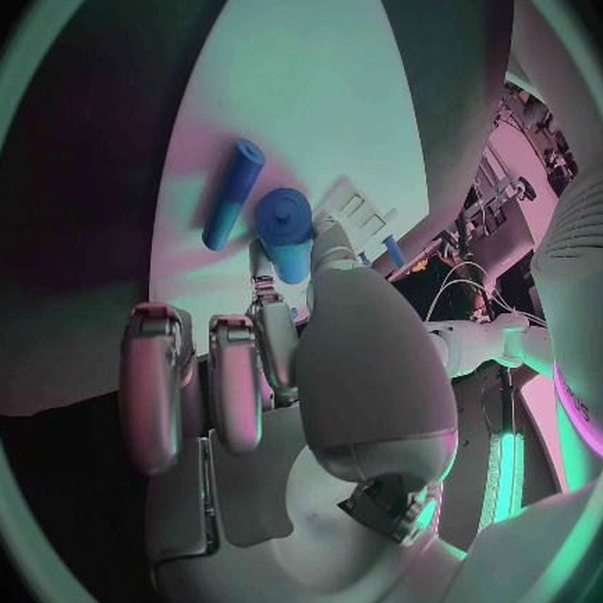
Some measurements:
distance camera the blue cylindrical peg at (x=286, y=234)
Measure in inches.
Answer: 4.3 inches
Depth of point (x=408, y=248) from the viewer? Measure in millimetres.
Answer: 473 millimetres
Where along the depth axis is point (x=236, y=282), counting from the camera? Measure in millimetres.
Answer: 169 millimetres
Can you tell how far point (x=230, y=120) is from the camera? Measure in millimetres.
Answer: 59 millimetres
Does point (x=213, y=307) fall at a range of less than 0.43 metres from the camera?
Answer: yep
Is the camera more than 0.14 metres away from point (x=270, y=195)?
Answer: nope
